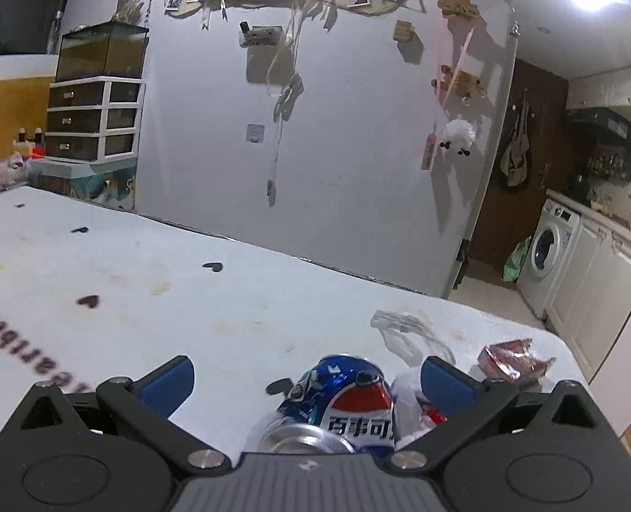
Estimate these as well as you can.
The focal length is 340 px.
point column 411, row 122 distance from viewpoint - 85.4 centimetres
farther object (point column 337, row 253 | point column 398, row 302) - Point column 337, row 253
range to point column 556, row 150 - 242.5 centimetres
